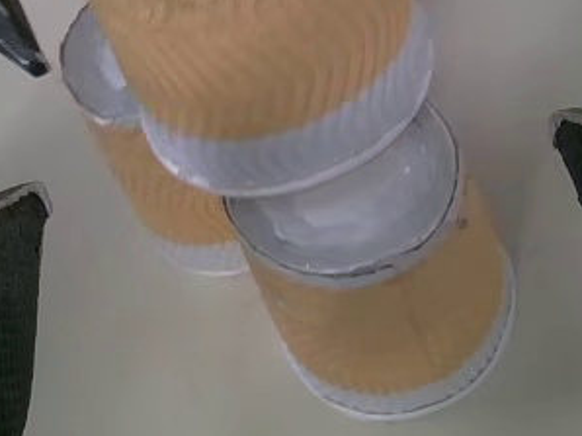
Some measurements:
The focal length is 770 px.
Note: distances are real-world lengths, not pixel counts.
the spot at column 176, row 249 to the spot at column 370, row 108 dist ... 12.5 centimetres
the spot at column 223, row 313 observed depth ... 24.5 centimetres
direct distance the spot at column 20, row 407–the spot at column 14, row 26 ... 7.5 centimetres
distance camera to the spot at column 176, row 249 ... 25.2 centimetres
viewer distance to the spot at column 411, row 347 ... 19.5 centimetres
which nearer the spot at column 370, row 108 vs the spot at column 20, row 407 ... the spot at column 20, row 407
